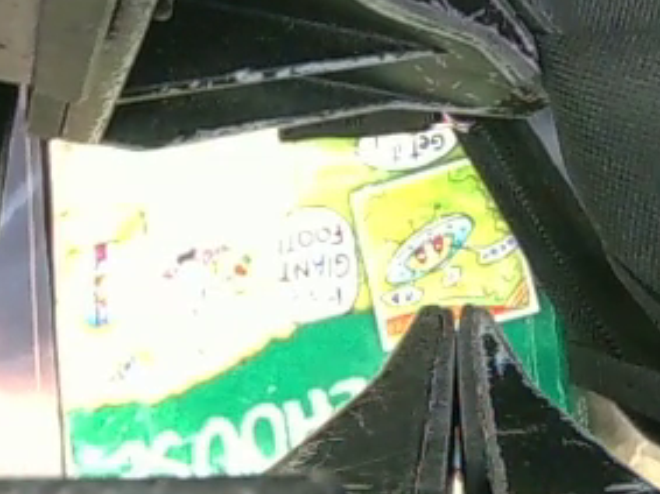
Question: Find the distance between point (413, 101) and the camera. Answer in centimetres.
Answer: 16.1 centimetres

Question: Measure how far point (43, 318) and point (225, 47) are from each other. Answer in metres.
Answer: 0.150 metres

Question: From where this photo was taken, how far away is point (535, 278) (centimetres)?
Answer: 20.1 centimetres

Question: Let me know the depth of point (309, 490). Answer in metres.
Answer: 0.036 metres

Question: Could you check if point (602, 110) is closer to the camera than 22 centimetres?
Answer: yes

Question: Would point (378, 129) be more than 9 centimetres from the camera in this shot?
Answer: yes

